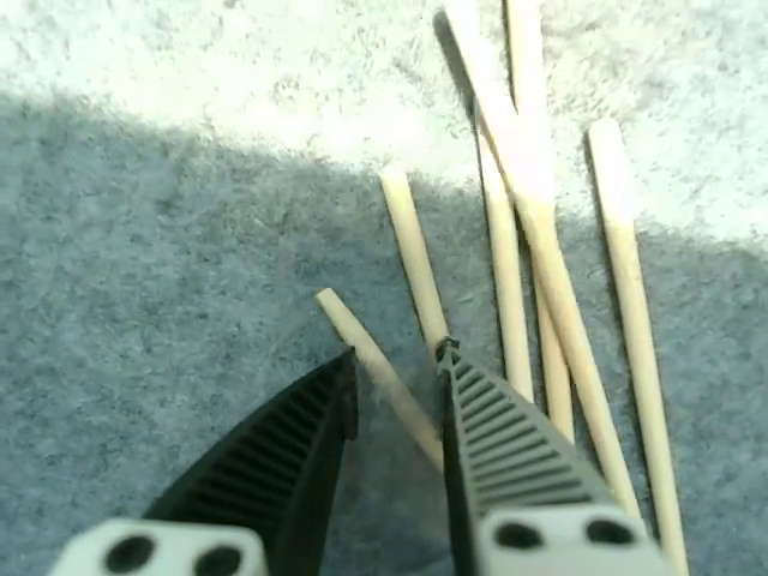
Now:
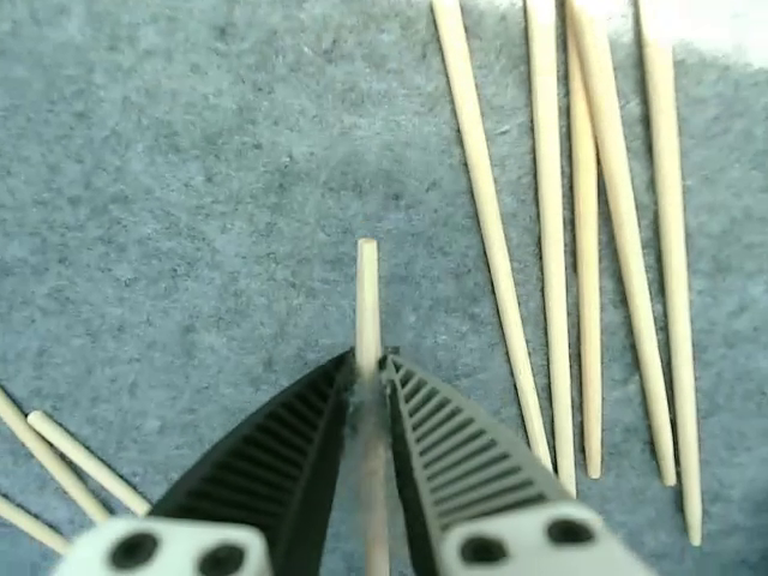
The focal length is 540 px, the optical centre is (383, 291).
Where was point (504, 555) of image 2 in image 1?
on the gripper
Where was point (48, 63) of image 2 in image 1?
out of view
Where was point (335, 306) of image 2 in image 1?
hidden
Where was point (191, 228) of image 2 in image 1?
[128, 399]
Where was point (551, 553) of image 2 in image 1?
on the gripper
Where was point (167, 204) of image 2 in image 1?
[101, 375]
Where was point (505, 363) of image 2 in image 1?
hidden
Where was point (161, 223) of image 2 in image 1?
[94, 395]
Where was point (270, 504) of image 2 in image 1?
on the gripper
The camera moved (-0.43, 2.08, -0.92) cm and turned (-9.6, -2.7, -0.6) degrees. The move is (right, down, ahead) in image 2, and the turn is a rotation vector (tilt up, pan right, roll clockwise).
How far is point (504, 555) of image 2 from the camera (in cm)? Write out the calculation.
Same point in image 1: it moves with the camera, so can't triangulate
Depth ≈ 7.3 cm
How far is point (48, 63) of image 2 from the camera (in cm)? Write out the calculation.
Same point in image 1: out of view, so can't triangulate
Depth ≈ 13.1 cm
